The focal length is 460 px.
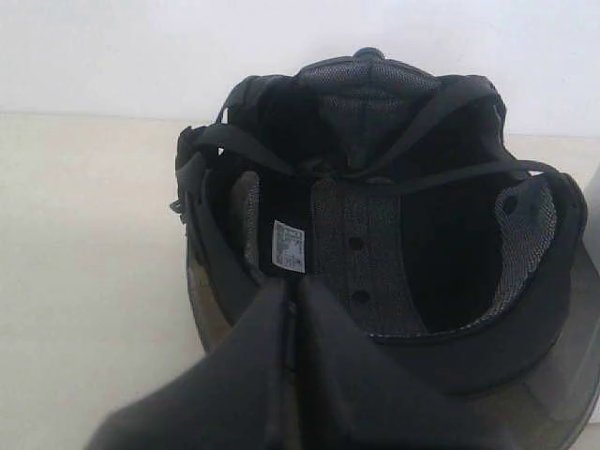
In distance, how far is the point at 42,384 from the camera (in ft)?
0.99

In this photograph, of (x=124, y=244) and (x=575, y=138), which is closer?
(x=124, y=244)

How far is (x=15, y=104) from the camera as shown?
2.140ft

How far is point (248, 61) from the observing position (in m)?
0.63

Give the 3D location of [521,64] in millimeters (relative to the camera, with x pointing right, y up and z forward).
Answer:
(314, 196, 654)

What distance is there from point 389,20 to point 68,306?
49.9 cm

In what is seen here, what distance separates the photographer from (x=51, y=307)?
35.7cm

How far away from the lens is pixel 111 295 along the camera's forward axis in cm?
37.1

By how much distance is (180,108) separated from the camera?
66.3 centimetres

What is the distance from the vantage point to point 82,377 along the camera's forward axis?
0.31 metres

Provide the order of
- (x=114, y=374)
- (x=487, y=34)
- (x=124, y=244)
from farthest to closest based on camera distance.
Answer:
(x=487, y=34) > (x=124, y=244) > (x=114, y=374)

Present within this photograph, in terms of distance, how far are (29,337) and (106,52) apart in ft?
1.35

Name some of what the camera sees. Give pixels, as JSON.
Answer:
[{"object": "chin straps", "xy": [457, 175]}, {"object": "smoky visor", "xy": [203, 314]}, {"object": "small label", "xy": [289, 246]}]

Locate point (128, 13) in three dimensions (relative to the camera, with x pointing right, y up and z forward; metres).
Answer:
(-0.212, 0.238, 0.584)

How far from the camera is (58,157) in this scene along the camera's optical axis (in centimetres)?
56.0

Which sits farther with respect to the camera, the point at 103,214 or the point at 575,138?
the point at 575,138

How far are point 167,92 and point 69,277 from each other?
13.36 inches

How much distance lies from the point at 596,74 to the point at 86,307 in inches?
28.31
